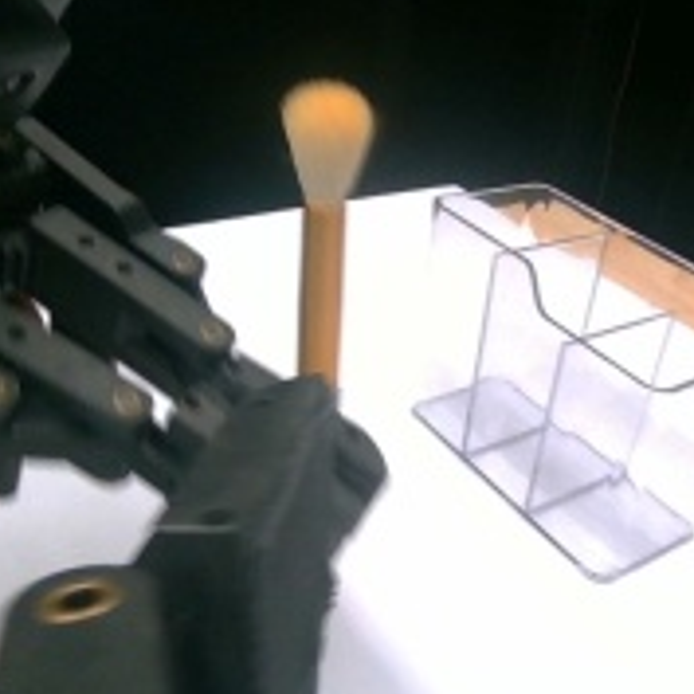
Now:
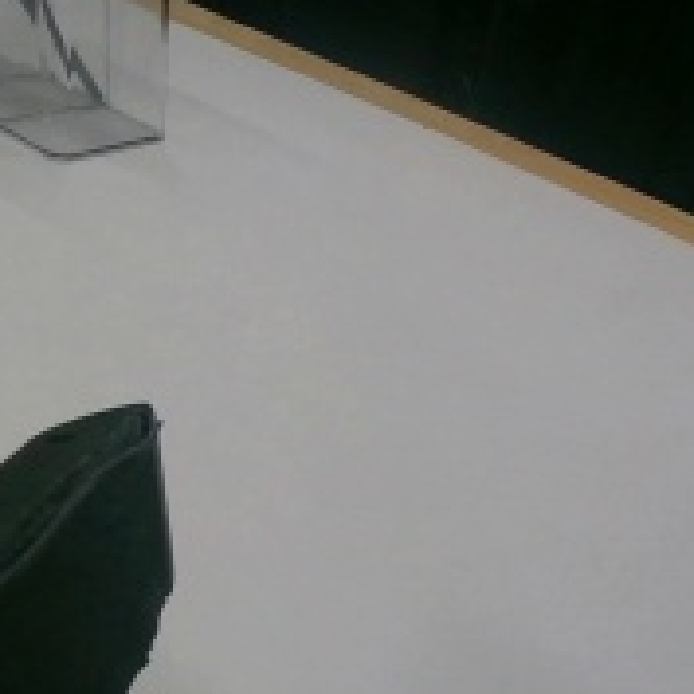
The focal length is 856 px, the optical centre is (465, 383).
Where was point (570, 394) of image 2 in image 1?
out of view
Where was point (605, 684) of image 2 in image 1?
out of view
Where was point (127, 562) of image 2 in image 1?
on the gripper
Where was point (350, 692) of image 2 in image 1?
out of view
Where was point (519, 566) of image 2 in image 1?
out of view
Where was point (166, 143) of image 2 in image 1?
out of view
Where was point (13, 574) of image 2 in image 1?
on the gripper
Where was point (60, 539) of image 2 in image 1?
on the gripper
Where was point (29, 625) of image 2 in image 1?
on the gripper
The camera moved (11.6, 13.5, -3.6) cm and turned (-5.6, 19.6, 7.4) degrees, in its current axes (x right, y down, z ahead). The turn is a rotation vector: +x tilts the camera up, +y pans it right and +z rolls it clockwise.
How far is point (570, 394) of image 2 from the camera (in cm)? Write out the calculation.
In image 1: out of view, so can't triangulate
Depth by eye: about 29.9 cm
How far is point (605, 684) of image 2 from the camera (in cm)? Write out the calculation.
In image 1: out of view, so can't triangulate
Depth by eye: about 20.1 cm
